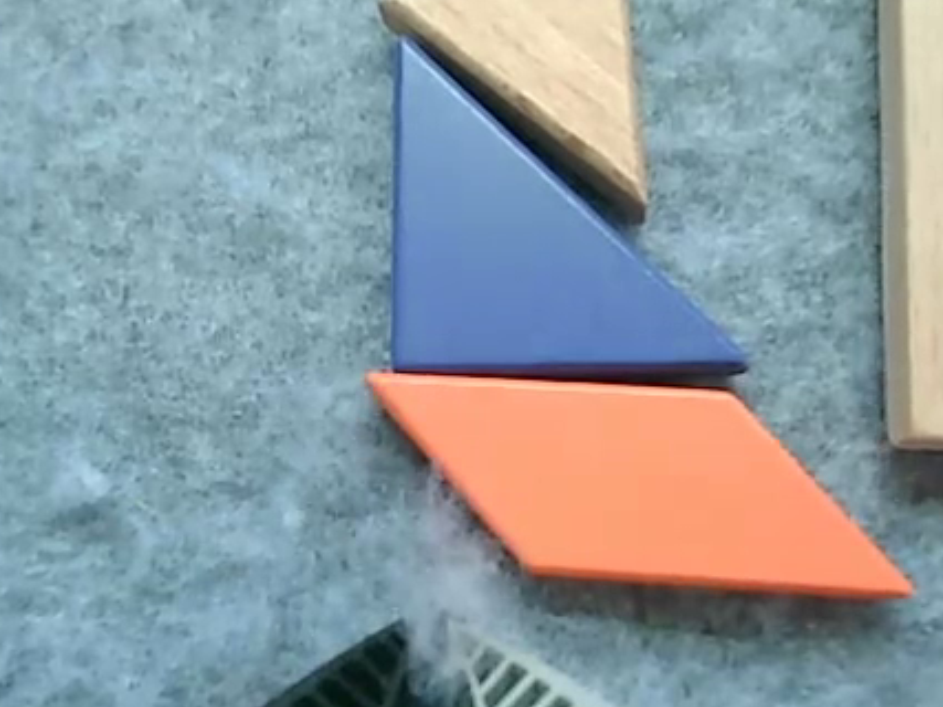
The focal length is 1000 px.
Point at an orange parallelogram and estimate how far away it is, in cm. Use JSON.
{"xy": [641, 489], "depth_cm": 12.5}
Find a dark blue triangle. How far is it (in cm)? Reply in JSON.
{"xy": [511, 264], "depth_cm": 13.0}
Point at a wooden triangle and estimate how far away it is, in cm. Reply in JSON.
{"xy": [544, 58], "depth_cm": 13.3}
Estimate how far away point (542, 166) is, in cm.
13.2
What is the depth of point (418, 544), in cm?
13.5
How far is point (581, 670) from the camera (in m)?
0.132
